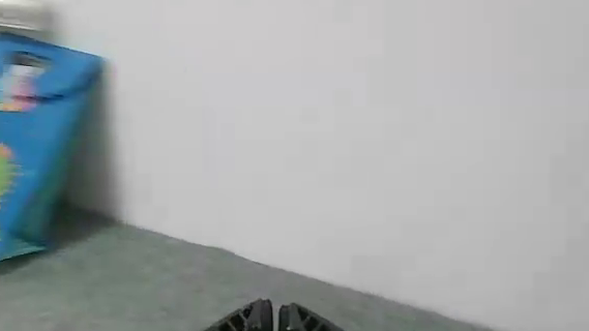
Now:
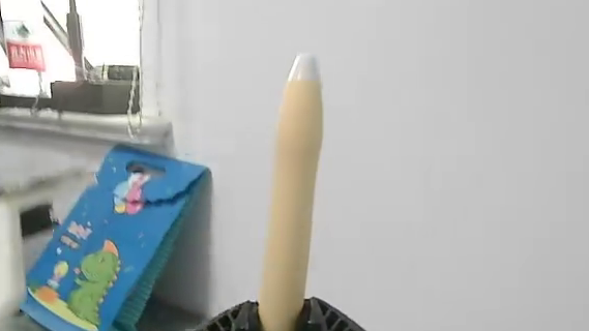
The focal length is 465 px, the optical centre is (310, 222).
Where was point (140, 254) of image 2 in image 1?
[36, 157]
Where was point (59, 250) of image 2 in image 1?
out of view
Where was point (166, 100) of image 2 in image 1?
out of view
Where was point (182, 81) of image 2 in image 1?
out of view
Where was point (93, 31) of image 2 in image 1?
out of view
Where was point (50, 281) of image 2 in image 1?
out of view
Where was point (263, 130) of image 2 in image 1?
[162, 15]
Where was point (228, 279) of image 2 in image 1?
[139, 180]
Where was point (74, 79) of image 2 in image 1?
out of view
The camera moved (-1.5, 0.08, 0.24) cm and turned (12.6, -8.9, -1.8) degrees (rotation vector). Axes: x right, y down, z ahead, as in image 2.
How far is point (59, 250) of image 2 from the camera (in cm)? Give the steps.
Match in image 1: out of view, so can't triangulate
Depth ≈ 63.3 cm
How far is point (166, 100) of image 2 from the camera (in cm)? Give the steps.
Match in image 1: out of view, so can't triangulate
Depth ≈ 64.1 cm
